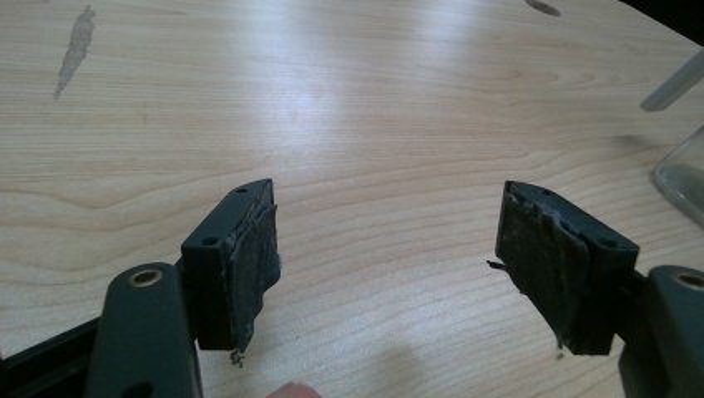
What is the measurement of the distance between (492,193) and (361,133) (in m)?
0.075

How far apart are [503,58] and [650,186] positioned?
15.0 centimetres

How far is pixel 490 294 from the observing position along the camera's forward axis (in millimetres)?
143

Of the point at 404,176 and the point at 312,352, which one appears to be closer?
the point at 312,352

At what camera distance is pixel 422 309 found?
0.132m

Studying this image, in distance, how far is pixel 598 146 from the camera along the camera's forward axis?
244 millimetres

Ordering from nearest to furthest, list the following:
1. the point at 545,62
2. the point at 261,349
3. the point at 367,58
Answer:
the point at 261,349 < the point at 367,58 < the point at 545,62

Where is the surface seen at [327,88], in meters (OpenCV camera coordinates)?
(-0.014, -0.066, 0.214)

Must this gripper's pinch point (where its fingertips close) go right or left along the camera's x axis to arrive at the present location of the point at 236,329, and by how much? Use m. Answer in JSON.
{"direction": "left", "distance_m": 0.032}

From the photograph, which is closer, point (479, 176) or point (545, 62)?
point (479, 176)

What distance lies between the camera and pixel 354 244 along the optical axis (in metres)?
0.145

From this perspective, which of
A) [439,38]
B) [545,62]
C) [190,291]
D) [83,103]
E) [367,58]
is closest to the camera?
[190,291]

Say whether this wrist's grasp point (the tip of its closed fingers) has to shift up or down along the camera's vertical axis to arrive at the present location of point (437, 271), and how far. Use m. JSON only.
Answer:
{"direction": "down", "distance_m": 0.027}

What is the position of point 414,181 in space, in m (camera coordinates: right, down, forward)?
(0.030, -0.009, 0.178)

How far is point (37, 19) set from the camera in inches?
7.59

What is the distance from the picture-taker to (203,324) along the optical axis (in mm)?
69

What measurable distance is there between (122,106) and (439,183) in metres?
0.155

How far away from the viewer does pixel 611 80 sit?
33.8cm

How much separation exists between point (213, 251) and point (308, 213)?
3.37 inches

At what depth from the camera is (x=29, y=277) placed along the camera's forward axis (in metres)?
0.109

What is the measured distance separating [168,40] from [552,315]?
23.2cm

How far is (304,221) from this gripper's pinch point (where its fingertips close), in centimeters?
4.6

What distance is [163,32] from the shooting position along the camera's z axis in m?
0.214

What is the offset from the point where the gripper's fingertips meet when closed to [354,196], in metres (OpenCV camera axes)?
(-0.009, -0.003, 0.050)

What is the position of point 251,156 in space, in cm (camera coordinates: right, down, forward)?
(-4.6, -1.9, 16.4)

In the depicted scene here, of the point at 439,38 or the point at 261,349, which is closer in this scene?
the point at 261,349

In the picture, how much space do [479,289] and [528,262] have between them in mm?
60
